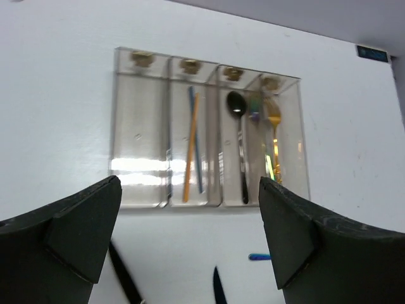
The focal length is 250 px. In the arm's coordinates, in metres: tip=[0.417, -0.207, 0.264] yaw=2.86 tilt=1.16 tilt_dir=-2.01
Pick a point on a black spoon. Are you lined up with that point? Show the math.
Black spoon: at (240, 152)
Where the gripper would land, going straight down: (140, 203)
Offset right in the picture ~ 0.172 m
Offset up in the picture ~ 0.094 m
Picture right, in the arm's axes = (cos(yaw), sin(yaw)) = (cos(2.86), sin(2.86)) = (-0.961, 0.278)
Picture up, in the arm's axes = (-sin(yaw), cos(yaw)) = (-0.278, -0.961)
Move = offset right * picture right + offset up * picture up = 0.172 * (-0.961, 0.278) + 0.094 * (-0.278, -0.961) = (-0.191, -0.043) m
Goal = tip + move = (0.417, -0.207) + (-0.191, -0.043) = (0.226, -0.250) m
Length of the move = sqrt((-0.191)**2 + (-0.043)**2) = 0.196 m
Lined up (within 0.02 m)? 0.196 >= 0.02, so no
